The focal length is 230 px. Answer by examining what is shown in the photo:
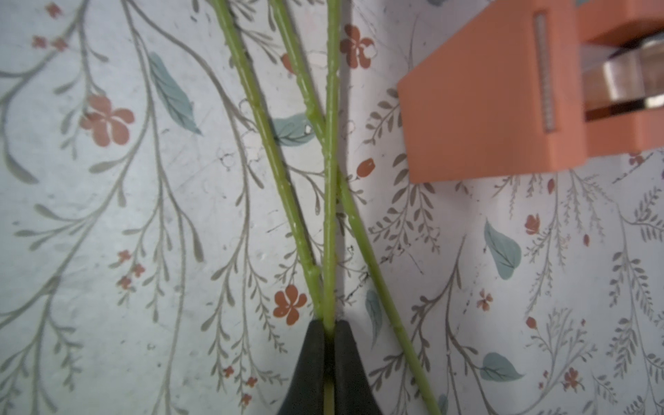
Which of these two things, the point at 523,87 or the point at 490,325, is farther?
the point at 490,325

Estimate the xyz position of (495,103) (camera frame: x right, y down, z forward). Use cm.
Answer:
(4.5, -2.6, 6.3)

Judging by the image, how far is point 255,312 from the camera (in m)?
0.092

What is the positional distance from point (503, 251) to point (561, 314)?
0.061m

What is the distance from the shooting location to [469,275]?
0.120 m

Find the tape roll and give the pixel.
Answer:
(625, 79)

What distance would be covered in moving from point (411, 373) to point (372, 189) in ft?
0.281

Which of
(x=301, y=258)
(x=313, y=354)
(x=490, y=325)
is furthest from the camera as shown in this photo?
(x=490, y=325)

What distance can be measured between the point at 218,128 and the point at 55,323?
0.080 metres

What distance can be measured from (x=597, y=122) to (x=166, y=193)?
142mm

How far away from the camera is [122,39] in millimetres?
78

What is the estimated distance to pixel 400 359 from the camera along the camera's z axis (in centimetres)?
11.1

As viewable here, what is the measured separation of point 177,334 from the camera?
0.280ft

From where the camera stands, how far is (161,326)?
8.4 cm

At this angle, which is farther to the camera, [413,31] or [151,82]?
[413,31]

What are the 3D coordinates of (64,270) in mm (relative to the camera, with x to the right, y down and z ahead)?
(-87, 21, 76)

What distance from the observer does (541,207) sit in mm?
132

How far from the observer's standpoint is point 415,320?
11.2cm
